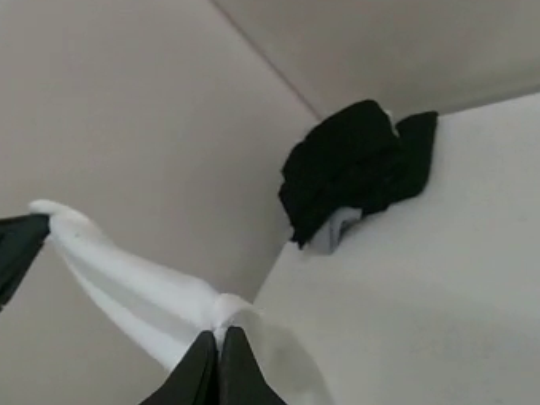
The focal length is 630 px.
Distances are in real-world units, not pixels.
**Question:** Determine the distance from point (x=190, y=83) to point (x=72, y=70).
**Answer:** 19.9 centimetres

**Question:** What's nearer the camera in this picture, point (x=239, y=270) or point (x=426, y=8)?
**Answer:** point (x=426, y=8)

**Question:** Depth to point (x=80, y=11), please.
**Answer:** 92.6 centimetres

**Question:** Along the viewing direction, how far away is point (x=287, y=134)?
**Answer:** 115.9 centimetres

**Question:** Estimate the distance between the camera and point (x=72, y=70).
**Answer:** 91.2 centimetres

**Question:** How far does point (x=142, y=230) lie from the point of view of this shot?
**Answer:** 96.2 centimetres

**Question:** How far is point (x=239, y=270) from point (x=426, y=8)?
**Answer:** 49.9 centimetres

